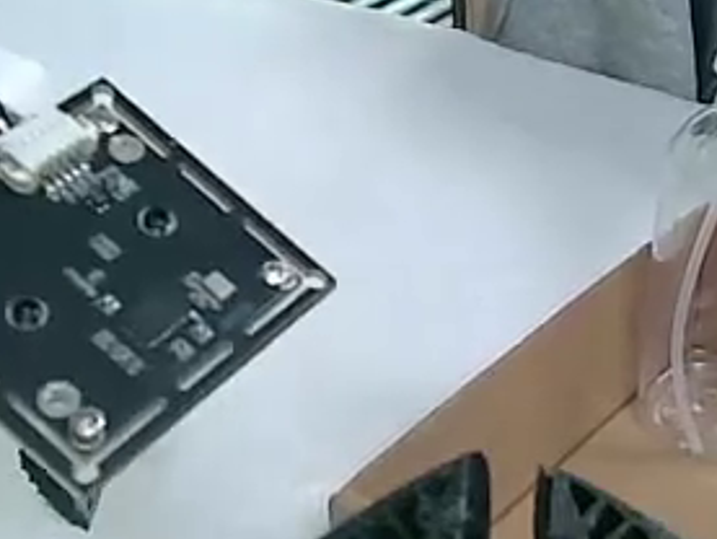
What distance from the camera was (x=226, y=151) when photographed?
19.75 inches

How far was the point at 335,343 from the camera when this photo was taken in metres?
0.389

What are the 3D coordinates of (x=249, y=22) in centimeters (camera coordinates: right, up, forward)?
(-5.2, 12.1, 60.6)

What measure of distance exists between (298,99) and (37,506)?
25.8cm

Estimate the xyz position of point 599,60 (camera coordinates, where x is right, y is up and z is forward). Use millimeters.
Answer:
(118, 104, 575)

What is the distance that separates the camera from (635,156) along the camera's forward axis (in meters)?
0.498

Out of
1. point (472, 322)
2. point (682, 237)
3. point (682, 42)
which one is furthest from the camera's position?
point (682, 42)

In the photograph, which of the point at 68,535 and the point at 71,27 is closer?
the point at 68,535

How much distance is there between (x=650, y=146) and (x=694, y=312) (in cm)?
21.5

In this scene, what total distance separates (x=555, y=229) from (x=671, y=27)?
0.497 feet

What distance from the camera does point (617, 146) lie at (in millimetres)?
504

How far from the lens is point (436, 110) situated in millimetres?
535

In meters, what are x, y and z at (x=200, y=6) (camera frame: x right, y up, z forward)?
(-0.076, 0.131, 0.619)

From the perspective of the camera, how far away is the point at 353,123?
52.2 cm

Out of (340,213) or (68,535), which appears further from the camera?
(340,213)

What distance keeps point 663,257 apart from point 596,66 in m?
0.296

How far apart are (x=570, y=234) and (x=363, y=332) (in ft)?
0.328

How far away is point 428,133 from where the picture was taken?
516 mm

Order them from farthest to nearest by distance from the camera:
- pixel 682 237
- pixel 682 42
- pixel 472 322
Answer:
pixel 682 42 > pixel 472 322 > pixel 682 237

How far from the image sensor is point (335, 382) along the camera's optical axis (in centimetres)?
37.3

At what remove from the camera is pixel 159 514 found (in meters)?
0.325

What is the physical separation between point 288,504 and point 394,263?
0.128 m

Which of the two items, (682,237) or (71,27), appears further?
(71,27)
